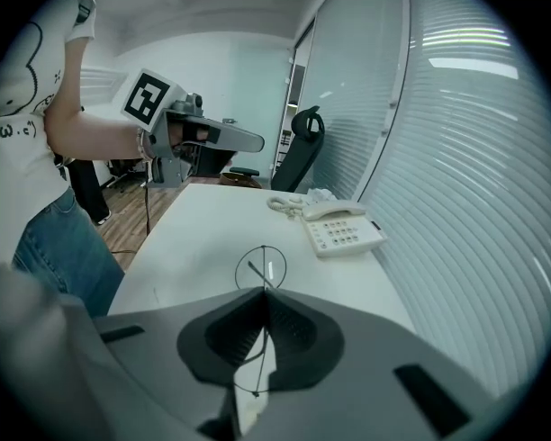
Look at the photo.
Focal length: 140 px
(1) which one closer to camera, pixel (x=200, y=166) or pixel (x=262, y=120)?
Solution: Pixel (x=200, y=166), by the look of it.
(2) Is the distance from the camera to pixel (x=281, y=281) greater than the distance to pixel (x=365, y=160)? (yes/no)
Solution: No.
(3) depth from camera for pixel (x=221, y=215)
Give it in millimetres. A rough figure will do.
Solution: The depth is 369 millimeters.
